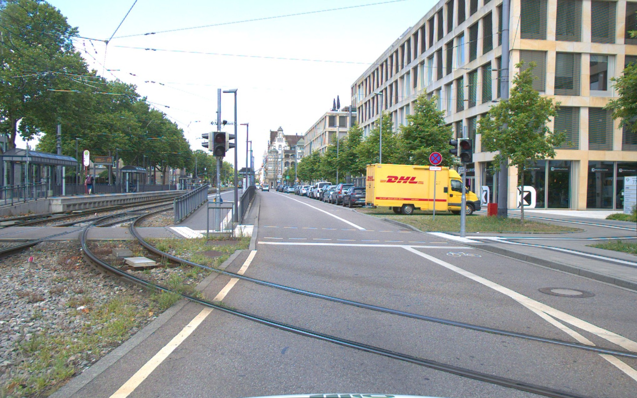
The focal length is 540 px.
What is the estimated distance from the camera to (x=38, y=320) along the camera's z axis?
603cm

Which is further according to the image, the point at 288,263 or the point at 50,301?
the point at 288,263

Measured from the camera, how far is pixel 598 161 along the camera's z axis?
130ft

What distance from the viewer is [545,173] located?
3898cm

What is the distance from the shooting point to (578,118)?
39.2 m

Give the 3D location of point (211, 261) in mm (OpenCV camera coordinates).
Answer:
(-2040, 1133, 9696)

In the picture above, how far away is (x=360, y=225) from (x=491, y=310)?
12.4 m

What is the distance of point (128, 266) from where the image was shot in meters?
9.73

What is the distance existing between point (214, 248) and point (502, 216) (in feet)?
53.7

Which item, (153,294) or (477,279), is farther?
(477,279)

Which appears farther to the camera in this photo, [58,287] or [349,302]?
[58,287]

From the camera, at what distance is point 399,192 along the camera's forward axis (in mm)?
30971

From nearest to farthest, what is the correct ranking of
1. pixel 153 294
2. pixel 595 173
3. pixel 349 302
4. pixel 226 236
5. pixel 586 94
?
pixel 349 302 < pixel 153 294 < pixel 226 236 < pixel 586 94 < pixel 595 173

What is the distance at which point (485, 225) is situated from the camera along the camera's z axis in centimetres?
2028

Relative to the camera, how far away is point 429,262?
1003 centimetres

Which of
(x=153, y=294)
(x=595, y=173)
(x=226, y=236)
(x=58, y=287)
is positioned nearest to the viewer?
(x=153, y=294)

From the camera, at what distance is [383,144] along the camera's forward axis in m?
47.8

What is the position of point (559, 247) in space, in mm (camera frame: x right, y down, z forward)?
(5265, 1100, 11956)

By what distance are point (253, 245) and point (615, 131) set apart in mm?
36198

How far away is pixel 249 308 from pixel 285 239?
693 centimetres

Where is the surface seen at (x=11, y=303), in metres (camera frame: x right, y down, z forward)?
(-4.18, 1.37, 7.16)

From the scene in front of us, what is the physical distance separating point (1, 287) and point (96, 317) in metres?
3.20

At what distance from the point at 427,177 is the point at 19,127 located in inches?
1527
